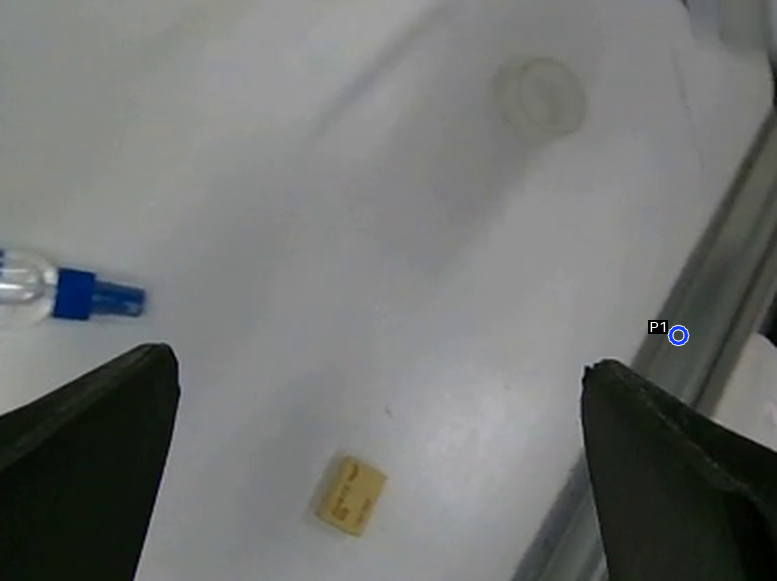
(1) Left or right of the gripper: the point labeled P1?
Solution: Right.
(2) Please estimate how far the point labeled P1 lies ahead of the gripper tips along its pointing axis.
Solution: 22.1 cm.
